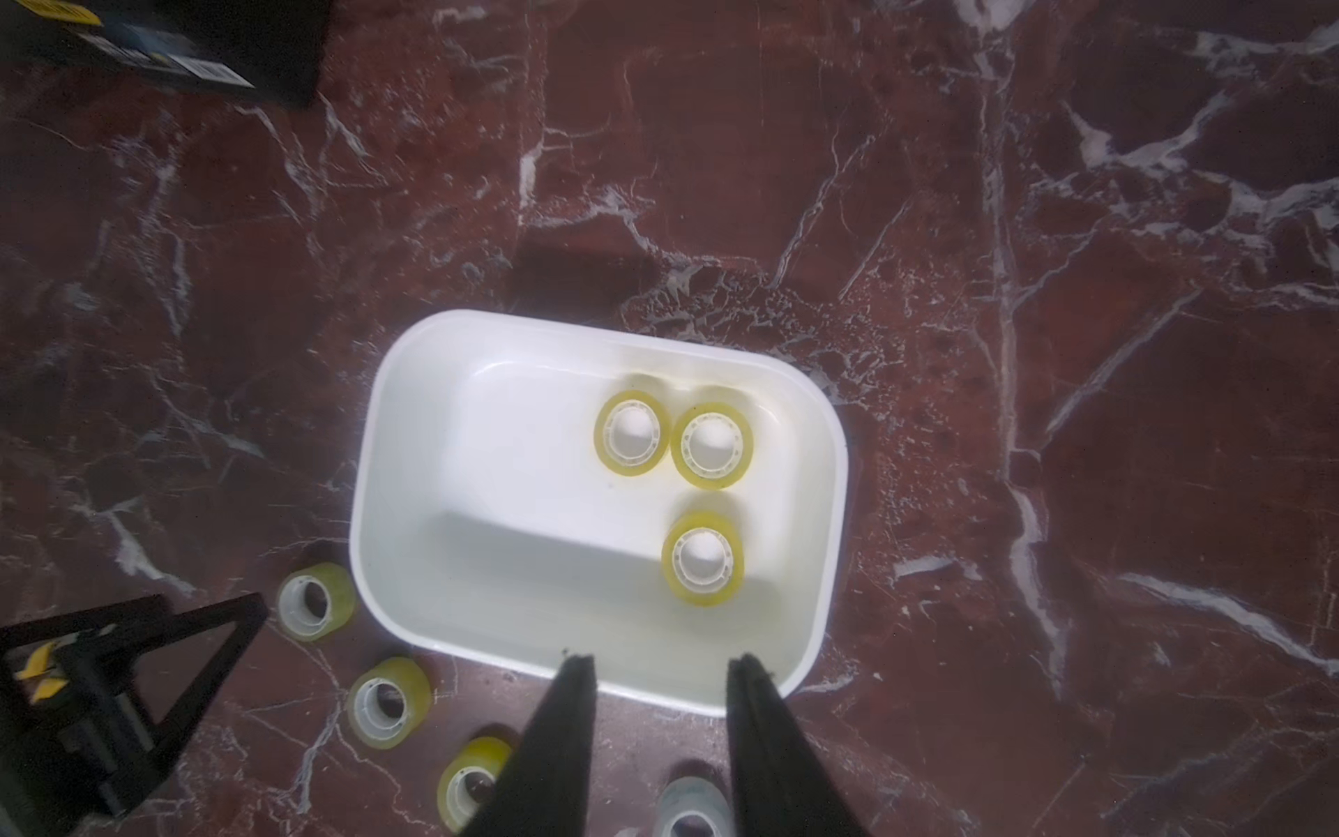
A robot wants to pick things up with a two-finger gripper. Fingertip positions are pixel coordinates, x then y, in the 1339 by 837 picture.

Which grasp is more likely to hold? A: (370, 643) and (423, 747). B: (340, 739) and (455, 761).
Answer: A

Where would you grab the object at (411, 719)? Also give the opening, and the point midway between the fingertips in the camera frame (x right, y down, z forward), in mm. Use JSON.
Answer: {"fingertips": [[365, 651], [425, 741]], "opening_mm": 66, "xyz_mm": [-172, 174, 307]}

